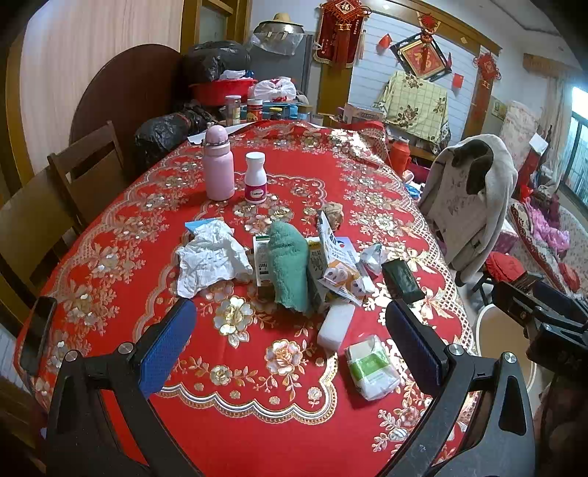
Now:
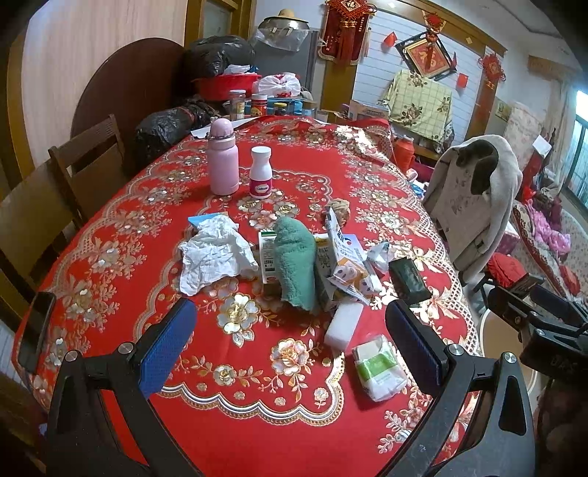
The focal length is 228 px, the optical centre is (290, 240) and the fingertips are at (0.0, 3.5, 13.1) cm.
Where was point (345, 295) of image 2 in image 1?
[337, 297]
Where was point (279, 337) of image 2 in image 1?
[273, 338]
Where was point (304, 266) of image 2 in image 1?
[296, 269]
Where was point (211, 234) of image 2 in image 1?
[207, 239]
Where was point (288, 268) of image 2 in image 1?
[281, 271]
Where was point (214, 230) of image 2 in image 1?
[210, 235]
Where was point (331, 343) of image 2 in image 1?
[323, 344]
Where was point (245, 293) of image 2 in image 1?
[240, 296]
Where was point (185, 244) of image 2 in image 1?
[182, 249]
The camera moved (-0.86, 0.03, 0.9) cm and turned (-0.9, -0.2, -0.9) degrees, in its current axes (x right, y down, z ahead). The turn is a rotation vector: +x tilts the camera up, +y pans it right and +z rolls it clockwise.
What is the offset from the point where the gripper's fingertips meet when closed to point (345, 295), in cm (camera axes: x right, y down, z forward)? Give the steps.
Match in image 1: (337, 297)
Lens distortion: small
Corrected for the turn = (337, 297) rotated by (0.9, 0.2, 0.9) degrees = (337, 294)
Shift in x = 337 - 345 = -8 px, too small to triangulate
Estimated depth ~ 27.9 cm
Right of the camera ~ 7.0 cm
Down from the camera ~ 7.1 cm
Offset = (right, down, depth) - fingertips = (7.0, 7.1, 27.9) - (0.0, 3.5, 13.1) = (7.0, 3.6, 14.8) cm
Is that point where the fingertips would close? no
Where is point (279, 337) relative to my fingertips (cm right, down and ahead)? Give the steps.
Match in image 1: (273, 338)
Lens distortion: small
Corrected for the turn = (273, 338) rotated by (0.9, 0.2, 0.9) degrees = (272, 333)
Shift in x = 272 - 279 = -7 px, too small to triangulate
Estimated depth ~ 26.8 cm
Right of the camera ~ -1.4 cm
Down from the camera ~ 12.2 cm
Offset = (right, down, depth) - fingertips = (-1.4, 12.2, 26.8) - (0.0, 3.5, 13.1) = (-1.4, 8.7, 13.7) cm
Is that point where the fingertips would close? no
